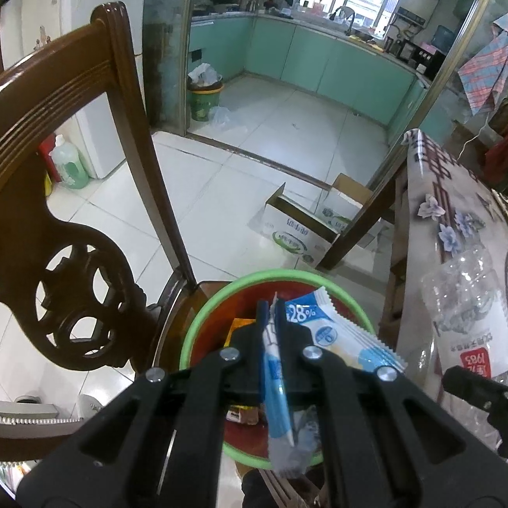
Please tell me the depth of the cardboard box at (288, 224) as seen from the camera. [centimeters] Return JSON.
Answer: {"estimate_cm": 100.5}
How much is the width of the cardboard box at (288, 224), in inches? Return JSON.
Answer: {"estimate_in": 8.3}
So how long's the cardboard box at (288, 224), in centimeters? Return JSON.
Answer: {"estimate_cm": 32.8}
